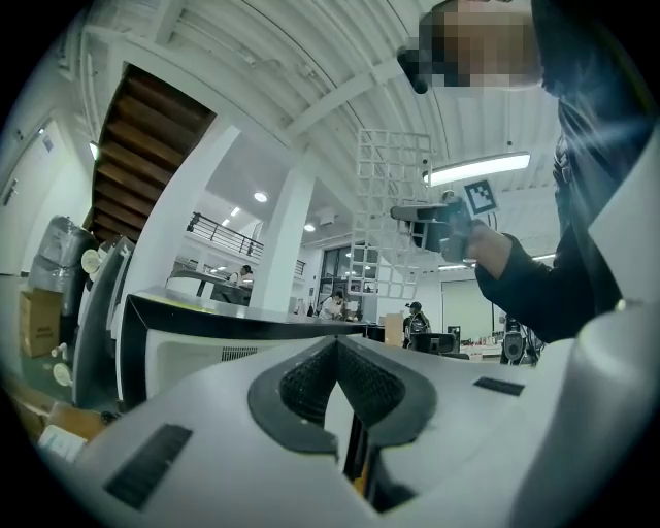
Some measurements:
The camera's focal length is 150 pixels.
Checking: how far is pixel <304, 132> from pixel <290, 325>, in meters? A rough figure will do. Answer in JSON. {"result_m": 1.9}
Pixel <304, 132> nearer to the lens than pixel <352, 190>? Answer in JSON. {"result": true}
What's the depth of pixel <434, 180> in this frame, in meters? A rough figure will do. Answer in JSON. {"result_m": 1.4}
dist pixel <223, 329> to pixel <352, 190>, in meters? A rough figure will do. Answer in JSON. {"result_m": 2.4}
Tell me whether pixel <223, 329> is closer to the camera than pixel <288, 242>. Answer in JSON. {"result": true}
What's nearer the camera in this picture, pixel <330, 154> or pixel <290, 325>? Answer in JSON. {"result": "pixel <290, 325>"}
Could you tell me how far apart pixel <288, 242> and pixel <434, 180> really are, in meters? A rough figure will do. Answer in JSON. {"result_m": 1.6}
